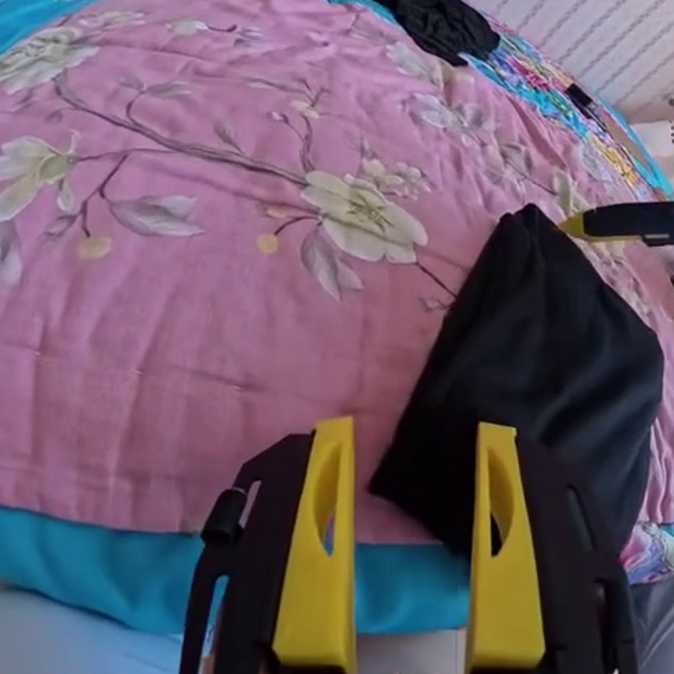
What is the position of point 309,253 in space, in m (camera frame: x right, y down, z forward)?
(-0.018, -0.051, 0.244)

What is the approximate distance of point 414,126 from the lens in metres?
0.398

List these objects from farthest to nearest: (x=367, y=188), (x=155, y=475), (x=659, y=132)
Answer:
(x=659, y=132) > (x=367, y=188) > (x=155, y=475)

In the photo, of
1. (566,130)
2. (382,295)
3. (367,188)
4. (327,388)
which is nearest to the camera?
(327,388)

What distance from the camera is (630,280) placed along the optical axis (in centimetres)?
44.7

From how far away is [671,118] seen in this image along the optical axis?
1.389 metres

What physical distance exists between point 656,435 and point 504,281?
237 millimetres

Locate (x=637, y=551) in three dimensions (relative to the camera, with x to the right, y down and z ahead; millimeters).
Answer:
(271, 188, 246)

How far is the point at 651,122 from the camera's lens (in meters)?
1.390

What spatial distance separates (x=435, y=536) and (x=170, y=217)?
23.7cm

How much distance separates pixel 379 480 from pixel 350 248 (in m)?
0.150

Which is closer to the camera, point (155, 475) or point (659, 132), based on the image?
point (155, 475)

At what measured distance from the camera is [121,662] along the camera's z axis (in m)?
0.131

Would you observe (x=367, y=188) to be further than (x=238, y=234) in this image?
Yes

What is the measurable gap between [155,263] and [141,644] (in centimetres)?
19.4

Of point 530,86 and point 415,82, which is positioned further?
point 530,86

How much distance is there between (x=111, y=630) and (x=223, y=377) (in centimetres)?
14.1

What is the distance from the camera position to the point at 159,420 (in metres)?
0.173

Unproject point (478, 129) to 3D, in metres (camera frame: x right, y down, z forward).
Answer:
(0.176, -0.292, 0.480)

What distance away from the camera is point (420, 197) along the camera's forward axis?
12.62 inches

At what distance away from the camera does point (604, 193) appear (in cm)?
58.0

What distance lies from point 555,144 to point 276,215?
0.593 metres

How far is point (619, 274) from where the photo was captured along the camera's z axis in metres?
0.439
